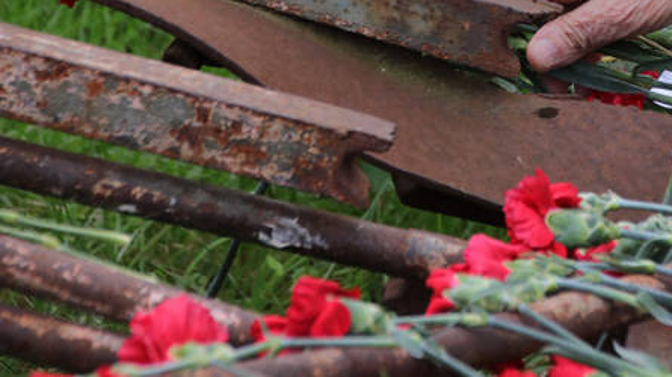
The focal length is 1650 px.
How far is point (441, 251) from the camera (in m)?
1.079
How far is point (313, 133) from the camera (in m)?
1.054
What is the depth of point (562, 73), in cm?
125.7
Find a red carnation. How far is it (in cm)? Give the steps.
Location: (169, 331)
Edge pixels: (120, 347), (210, 317)
Apparent span = √((210 − 120)² + (347 − 317)²) = 95 px
Actual span ≈ 5.4 cm
Distance = focal length × actual span ÷ apparent span = 1650 × 5.4 ÷ 95 = 93.8 cm
